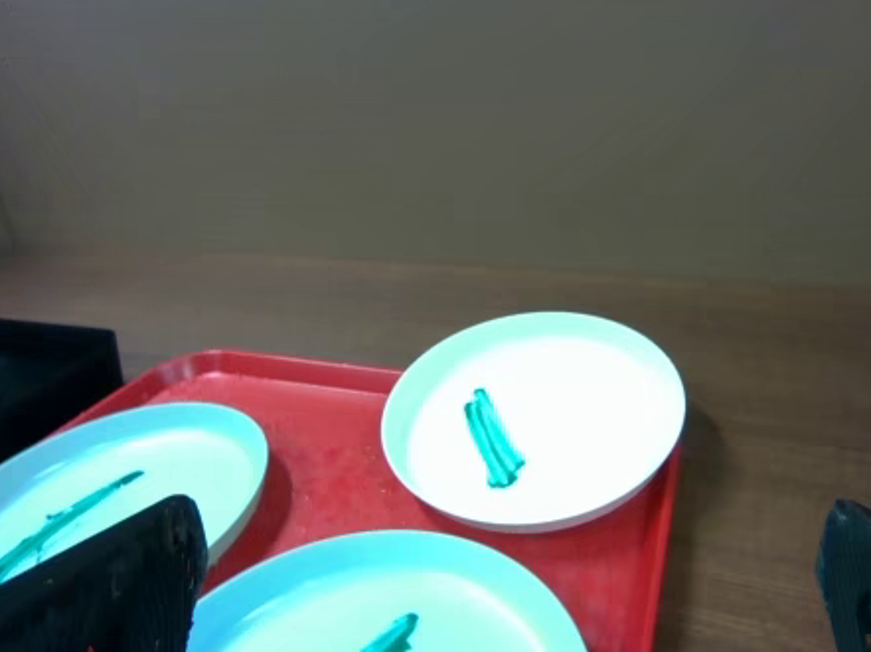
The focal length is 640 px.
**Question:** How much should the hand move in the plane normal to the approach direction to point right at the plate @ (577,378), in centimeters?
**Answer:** 4.2 centimeters right; 15.9 centimeters down

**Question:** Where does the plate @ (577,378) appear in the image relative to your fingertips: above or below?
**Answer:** above

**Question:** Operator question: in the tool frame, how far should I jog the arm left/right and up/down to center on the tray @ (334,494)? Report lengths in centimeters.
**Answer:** 10.5 centimeters left; 19.2 centimeters down

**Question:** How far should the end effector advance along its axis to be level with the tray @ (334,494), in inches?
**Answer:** 8.7 inches

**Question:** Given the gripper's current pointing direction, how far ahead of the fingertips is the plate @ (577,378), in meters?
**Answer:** 0.296 meters

